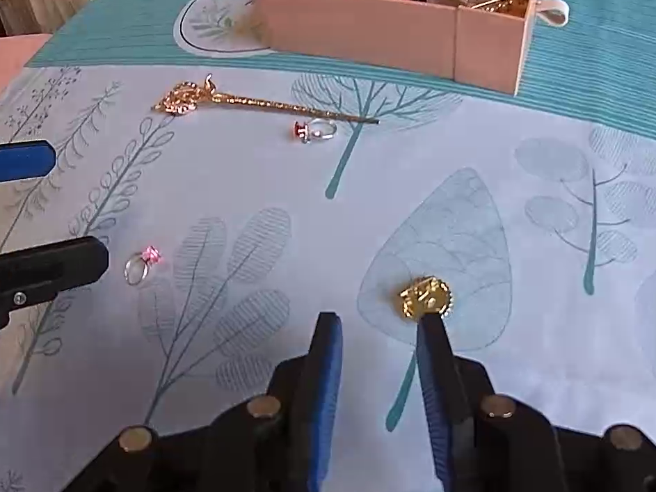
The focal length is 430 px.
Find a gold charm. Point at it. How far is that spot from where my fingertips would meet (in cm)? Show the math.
Where the fingertips would meet: pixel (381, 331), depth: about 12.9 cm
Gold charm: pixel (423, 295), depth: about 16.2 cm
Ahead = object depth - fingertip depth = 16.2 - 12.9 = 3.3 cm
Right of the fingertips: about 1.6 cm
Down from the fingertips: about -0.5 cm
Total distance = sqrt(ahead^2 + right^2 + down^2) = sqrt(3.3^2 + 1.6^2 + (-0.5)^2) = 3.7 cm
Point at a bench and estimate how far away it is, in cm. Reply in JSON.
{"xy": [585, 222], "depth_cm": 17.5}
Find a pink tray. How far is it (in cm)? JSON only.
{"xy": [376, 41], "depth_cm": 23.4}
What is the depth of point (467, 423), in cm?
7.4
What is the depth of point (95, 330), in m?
0.166
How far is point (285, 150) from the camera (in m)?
0.216
